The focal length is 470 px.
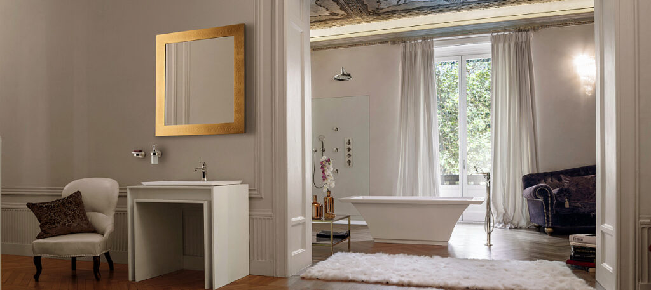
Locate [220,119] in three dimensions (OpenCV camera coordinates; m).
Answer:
(-0.91, -0.22, 4.07)

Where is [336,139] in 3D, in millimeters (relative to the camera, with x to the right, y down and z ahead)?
(188, -97, 7863)

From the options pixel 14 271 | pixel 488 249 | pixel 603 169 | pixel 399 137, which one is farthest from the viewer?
pixel 399 137

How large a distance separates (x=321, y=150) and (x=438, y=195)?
208 cm

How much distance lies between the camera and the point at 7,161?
4938 millimetres

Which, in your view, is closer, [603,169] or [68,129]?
[603,169]

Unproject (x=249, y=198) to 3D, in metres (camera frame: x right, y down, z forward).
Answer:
(-0.64, 0.46, 3.95)

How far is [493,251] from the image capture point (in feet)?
16.1

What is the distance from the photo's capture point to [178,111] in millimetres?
4227

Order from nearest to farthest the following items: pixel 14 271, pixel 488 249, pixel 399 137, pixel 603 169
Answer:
1. pixel 603 169
2. pixel 14 271
3. pixel 488 249
4. pixel 399 137

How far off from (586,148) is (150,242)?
596 centimetres

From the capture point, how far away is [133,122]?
14.6 ft

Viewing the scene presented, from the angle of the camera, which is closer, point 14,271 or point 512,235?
point 14,271

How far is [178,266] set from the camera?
4.16 metres

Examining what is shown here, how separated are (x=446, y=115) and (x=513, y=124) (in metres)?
1.06

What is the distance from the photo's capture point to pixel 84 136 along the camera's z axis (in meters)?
4.65

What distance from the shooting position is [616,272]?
3.11 m

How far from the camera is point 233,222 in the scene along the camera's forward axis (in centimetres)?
367

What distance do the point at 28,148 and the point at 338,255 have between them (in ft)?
11.1

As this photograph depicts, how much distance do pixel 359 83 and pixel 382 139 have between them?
1.03 m

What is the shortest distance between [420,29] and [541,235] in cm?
353

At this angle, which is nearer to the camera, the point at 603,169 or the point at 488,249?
the point at 603,169

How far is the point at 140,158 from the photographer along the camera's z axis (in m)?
4.40
